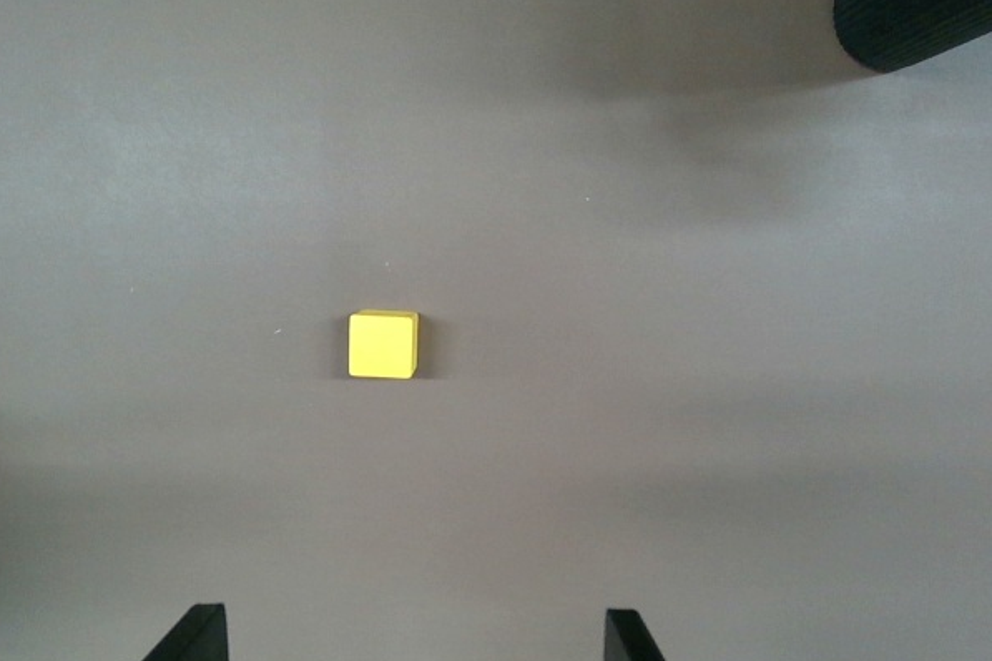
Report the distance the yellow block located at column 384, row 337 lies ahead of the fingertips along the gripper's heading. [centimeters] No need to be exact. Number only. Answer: 36
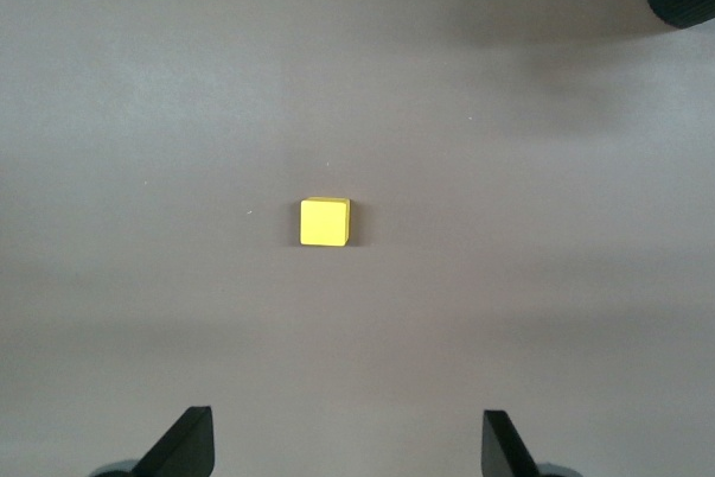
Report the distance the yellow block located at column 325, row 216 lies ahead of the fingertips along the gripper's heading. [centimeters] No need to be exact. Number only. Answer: 36
